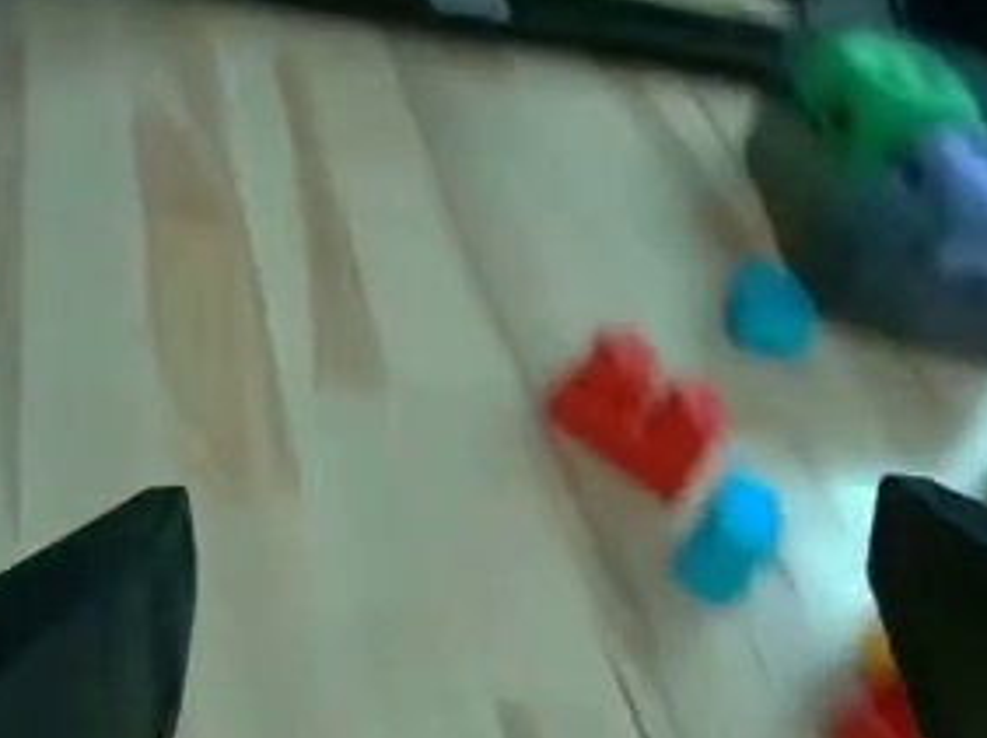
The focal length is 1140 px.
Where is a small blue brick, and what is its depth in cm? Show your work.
Location: (726, 550)
Endpoints: (698, 597), (764, 486)
Size in the image = sqrt((764 - 698)^2 + (597 - 486)^2) = 129 px
Physical size: about 4.5 cm
Distance = focal length * physical size / size in the image = 1140 * 4.5 / 129 = 39.8 cm
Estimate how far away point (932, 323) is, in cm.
54.6
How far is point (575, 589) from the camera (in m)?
0.380
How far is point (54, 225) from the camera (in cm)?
43.1
